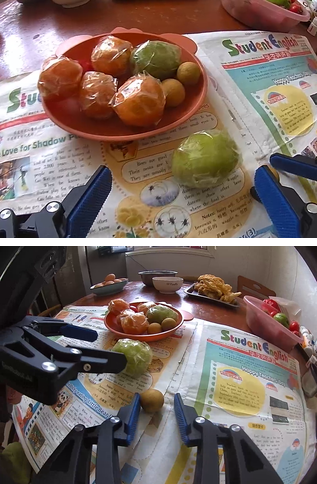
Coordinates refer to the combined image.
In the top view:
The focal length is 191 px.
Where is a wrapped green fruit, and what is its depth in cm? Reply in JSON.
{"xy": [205, 158], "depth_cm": 12.1}
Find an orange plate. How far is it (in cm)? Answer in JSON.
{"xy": [124, 128], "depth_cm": 15.1}
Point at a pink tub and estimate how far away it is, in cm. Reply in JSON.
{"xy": [257, 4], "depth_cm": 25.9}
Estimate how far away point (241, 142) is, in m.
0.18
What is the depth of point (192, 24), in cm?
28.4
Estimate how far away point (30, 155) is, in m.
0.13
